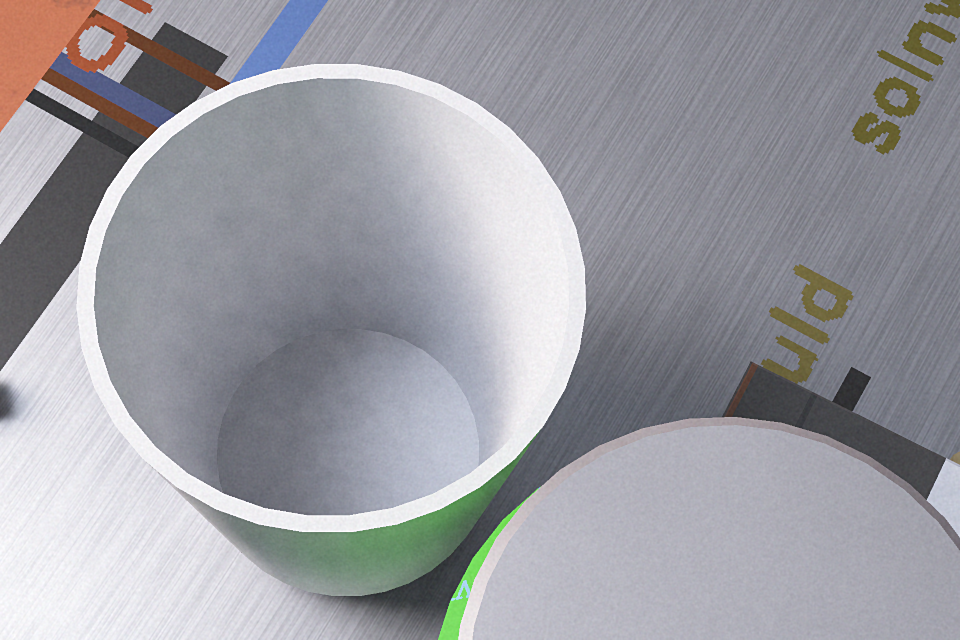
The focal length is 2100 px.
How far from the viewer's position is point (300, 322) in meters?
0.462

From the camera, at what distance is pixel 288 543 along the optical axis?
1.230 ft

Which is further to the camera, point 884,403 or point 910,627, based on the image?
point 884,403

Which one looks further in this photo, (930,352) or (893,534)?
(930,352)

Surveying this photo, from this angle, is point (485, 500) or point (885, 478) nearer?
point (885, 478)

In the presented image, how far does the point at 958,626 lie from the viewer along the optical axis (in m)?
0.302

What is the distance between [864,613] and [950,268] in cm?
19.6

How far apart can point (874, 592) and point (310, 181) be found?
0.160m

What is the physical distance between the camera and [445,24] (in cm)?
50.3

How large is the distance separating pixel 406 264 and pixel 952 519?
0.124m

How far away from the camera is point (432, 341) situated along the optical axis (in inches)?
18.17

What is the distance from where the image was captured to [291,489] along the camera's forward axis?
0.455 meters

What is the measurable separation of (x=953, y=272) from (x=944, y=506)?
7.4cm

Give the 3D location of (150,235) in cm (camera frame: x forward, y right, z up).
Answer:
(39.5, -6.2, 1.6)

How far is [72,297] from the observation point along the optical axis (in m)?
0.474

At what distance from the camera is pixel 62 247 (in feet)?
1.571

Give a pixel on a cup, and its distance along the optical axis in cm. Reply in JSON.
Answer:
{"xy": [333, 316], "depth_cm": 46.4}

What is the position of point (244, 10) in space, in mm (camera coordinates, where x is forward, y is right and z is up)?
(503, -57, 74)
